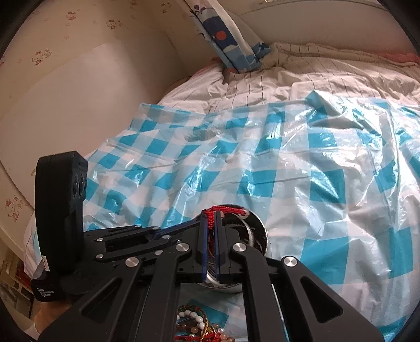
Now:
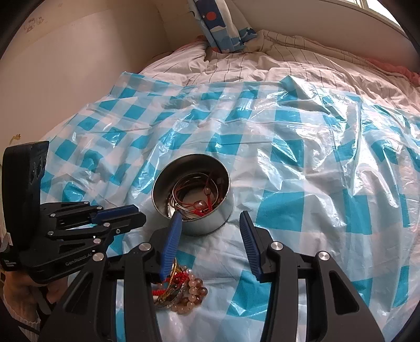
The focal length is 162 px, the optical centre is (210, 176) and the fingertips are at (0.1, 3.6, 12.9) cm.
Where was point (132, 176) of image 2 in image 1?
[158, 222]
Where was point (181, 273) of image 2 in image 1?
[212, 333]
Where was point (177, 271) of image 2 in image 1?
[208, 330]
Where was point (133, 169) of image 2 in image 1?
[159, 213]
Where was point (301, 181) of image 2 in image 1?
[344, 223]
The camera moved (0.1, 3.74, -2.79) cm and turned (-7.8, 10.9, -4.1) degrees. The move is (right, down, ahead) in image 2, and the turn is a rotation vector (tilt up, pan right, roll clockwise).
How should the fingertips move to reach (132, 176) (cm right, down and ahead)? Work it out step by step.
In image 1: (158, 222)
Lens distortion: too large to triangulate
Depth ≈ 28.5 cm
Right of the camera ≈ -15.2 cm
Down from the camera ≈ 0.0 cm
From the fingertips = (right, down, depth) - fingertips = (-15.2, 0.0, 28.5) - (0.1, 3.6, 12.9) = (-15.3, -3.6, 15.6) cm
Would closing now pinch that exact spot? no
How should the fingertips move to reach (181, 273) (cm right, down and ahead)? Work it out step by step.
In image 1: (212, 333)
Lens distortion: too large to triangulate
Depth ≈ 15.1 cm
Right of the camera ≈ -3.2 cm
Down from the camera ≈ 10.5 cm
From the fingertips = (right, down, depth) - fingertips = (-3.2, 10.5, 15.1) - (0.1, 3.6, 12.9) = (-3.3, 6.9, 2.2) cm
Would closing now pinch that exact spot? no
